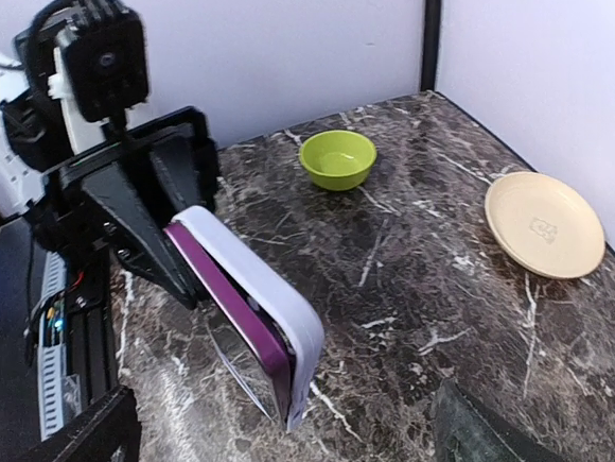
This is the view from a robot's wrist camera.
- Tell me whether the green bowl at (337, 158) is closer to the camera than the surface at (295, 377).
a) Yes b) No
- b) No
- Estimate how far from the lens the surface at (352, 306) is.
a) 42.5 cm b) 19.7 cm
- a) 42.5 cm
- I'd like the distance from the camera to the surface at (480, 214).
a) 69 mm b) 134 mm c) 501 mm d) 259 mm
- c) 501 mm
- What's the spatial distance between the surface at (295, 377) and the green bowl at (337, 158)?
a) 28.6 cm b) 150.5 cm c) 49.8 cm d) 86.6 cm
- c) 49.8 cm
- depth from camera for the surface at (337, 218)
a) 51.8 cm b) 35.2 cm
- a) 51.8 cm
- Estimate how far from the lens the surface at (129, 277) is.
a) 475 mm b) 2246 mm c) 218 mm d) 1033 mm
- a) 475 mm
